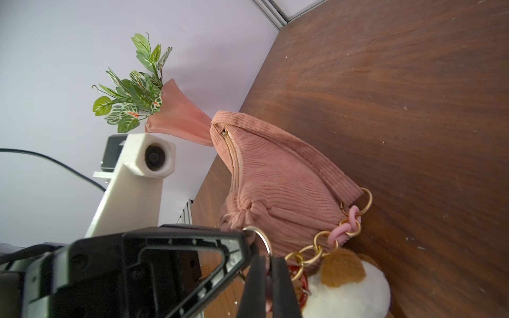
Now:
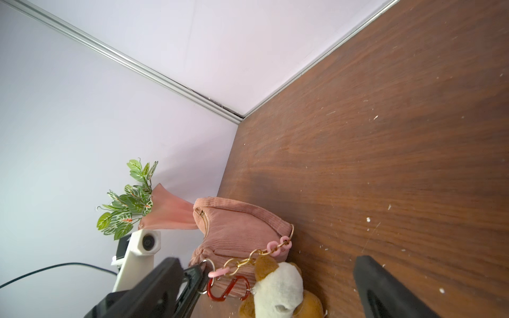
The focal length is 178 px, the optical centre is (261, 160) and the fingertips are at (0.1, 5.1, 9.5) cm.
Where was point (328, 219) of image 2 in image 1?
[440, 204]
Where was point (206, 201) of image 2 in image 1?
[233, 117]
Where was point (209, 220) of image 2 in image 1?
[238, 145]
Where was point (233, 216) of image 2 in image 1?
[271, 149]
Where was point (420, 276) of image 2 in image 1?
out of view
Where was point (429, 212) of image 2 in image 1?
out of view
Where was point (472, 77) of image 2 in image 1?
out of view
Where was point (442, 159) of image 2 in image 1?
out of view
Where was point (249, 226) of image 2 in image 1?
[301, 170]
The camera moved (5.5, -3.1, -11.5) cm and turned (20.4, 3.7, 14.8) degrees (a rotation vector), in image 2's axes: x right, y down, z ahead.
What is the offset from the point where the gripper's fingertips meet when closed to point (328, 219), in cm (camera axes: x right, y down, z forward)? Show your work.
Match in image 1: (440, 204)
Lens distortion: small
With the camera's turn undone = (440, 204) rotated by (-20.4, -3.7, -14.8) degrees = (450, 222)
Shift in x = 450 − 328 = 122 px
Pixels from centre = 450 − 261 = 189 px
Depth = (focal length × move right − pixels from centre × move ahead) ÷ shift = (178 × 5.5 − 189 × (-11.5)) ÷ 122 = (979 − (-2173.5)) ÷ 122 = 3152.5 ÷ 122 = 25.8 cm
Right of the camera ≈ 9.6 cm
Down from the camera ≈ 7.9 cm
From the fingertips = (right, down, depth) − fingertips = (9.6, 7.9, 25.8) − (0.1, 5.1, 9.5) = (9.5, 2.8, 16.3) cm
Between the fingers? no
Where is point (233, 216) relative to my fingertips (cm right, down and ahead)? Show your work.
Match in image 1: (271, 149)
Lens distortion: small
With the camera's turn undone = (271, 149) rotated by (-20.4, -3.7, -14.8) degrees = (265, 212)
Shift in x = 265 − 233 = 32 px
Pixels from centre = 265 − 261 = 4 px
Depth = (focal length × move right − pixels from centre × move ahead) ÷ shift = (178 × 5.5 − 4 × (-11.5)) ÷ 32 = (979 − (-46)) ÷ 32 = 1025 ÷ 32 = 32.0 cm
Right of the camera ≈ -5.1 cm
Down from the camera ≈ 9.5 cm
From the fingertips = (right, down, depth) − fingertips = (-5.1, 9.5, 32.0) − (0.1, 5.1, 9.5) = (-5.2, 4.4, 22.5) cm
Between the fingers? no
